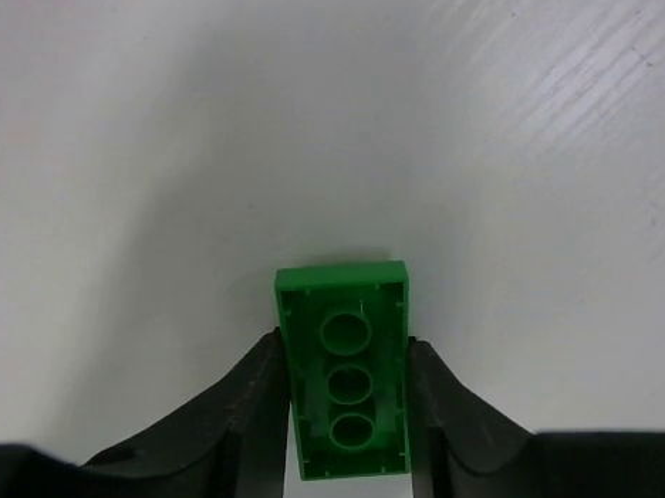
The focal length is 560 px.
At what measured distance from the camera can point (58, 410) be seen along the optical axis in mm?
163

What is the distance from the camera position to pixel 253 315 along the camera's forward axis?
5.95 inches

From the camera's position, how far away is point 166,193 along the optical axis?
0.451 feet

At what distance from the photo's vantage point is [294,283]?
0.438 ft

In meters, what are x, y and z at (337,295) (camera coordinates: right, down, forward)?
(0.001, 0.012, 0.138)

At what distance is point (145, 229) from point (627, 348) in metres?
0.138

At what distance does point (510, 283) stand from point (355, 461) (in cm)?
6.7

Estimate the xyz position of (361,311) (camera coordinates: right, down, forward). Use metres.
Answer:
(0.007, 0.015, 0.135)

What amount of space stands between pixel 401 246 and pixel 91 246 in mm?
77

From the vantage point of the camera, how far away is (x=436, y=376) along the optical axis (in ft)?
0.356

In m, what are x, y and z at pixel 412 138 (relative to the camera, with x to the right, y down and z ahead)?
(0.019, -0.026, 0.132)

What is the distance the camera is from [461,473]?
62 millimetres

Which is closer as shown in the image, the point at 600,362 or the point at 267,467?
the point at 267,467

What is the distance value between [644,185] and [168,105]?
0.117 meters

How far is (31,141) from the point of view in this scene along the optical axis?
0.435ft

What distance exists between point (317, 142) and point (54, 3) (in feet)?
0.198

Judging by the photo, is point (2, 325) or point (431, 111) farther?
point (2, 325)

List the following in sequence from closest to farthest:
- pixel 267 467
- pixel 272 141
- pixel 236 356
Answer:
pixel 267 467 → pixel 272 141 → pixel 236 356

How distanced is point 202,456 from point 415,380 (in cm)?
6.0

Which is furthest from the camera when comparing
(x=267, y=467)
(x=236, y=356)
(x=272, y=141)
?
(x=236, y=356)

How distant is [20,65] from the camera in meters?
0.126

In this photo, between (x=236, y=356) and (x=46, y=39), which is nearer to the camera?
(x=46, y=39)

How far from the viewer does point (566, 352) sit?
0.514 ft
